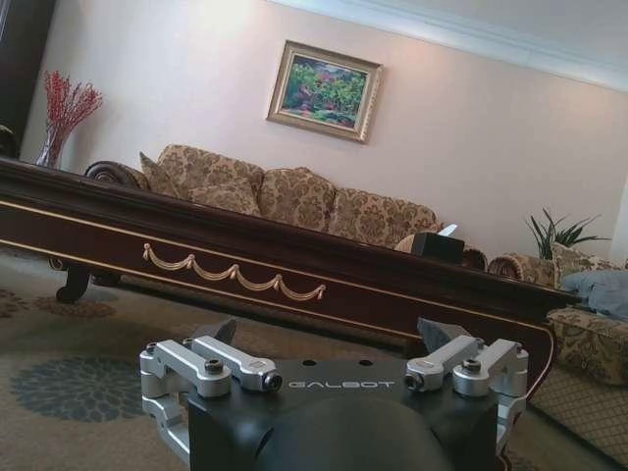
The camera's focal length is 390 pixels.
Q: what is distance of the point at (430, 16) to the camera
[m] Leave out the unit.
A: 3.04
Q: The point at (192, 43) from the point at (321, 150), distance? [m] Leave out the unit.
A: 1.31
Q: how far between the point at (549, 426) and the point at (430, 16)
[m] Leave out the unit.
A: 2.95
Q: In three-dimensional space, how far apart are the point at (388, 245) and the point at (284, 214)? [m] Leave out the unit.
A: 0.75
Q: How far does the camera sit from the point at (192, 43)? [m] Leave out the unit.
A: 2.99
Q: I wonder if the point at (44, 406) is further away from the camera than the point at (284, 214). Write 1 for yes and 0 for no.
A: 0
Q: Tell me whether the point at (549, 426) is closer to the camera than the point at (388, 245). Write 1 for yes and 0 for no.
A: 1
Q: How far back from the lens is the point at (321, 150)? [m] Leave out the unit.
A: 3.02
